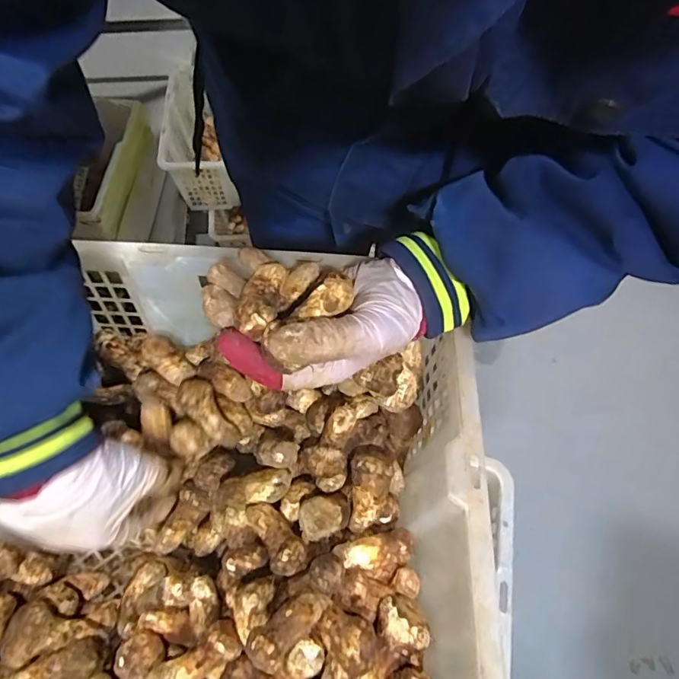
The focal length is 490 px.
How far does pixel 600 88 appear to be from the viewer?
199mm

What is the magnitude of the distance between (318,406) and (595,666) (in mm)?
1129

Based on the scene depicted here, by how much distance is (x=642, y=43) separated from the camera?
0.571ft

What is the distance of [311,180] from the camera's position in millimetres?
439

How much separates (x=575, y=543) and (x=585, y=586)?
0.383 feet

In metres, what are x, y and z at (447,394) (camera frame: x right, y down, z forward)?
(0.075, 0.038, 0.338)

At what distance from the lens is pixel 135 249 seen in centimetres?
37.0

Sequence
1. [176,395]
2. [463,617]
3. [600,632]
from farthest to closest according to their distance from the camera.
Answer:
[600,632], [176,395], [463,617]

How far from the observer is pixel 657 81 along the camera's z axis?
18.7 cm

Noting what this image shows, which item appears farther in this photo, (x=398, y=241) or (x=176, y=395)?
(x=176, y=395)

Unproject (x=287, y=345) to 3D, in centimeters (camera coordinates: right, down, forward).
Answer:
(-2.7, 0.3, 25.1)

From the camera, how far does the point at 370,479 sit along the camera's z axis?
358mm

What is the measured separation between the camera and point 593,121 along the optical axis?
0.709ft

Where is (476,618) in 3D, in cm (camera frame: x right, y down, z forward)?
(7.2, 14.6, 25.6)

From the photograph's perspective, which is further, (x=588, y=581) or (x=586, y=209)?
(x=588, y=581)

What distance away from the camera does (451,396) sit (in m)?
0.328

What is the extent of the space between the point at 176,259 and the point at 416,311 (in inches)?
7.46

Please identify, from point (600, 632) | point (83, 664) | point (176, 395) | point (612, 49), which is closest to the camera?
point (612, 49)

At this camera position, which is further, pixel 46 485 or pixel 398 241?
pixel 398 241

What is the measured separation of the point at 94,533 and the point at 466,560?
9.04 inches

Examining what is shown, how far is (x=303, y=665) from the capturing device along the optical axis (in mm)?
304

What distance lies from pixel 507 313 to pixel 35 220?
0.265 meters

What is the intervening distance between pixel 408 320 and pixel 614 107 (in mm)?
145
